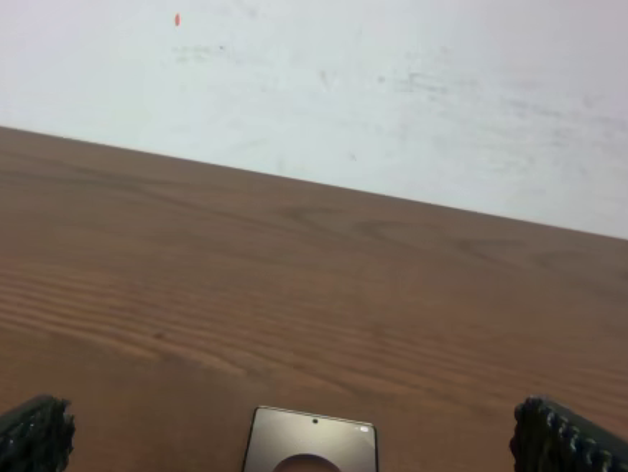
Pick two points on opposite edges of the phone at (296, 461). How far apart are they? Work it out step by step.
Real size ≈ 7.5 cm
Edge pixels: (245, 461), (375, 461)
Size in the image = 375 - 245 = 130 px
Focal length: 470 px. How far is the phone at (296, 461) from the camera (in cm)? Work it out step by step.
Distance = focal length · real size / size in the image = 470 · 7.5 / 130 = 27.1 cm
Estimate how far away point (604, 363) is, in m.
0.39
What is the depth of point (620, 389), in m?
0.37
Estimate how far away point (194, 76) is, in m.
0.57
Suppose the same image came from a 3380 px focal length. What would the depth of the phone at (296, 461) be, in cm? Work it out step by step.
Distance = focal length · real size / size in the image = 3380 · 7.5 / 130 = 195.0 cm
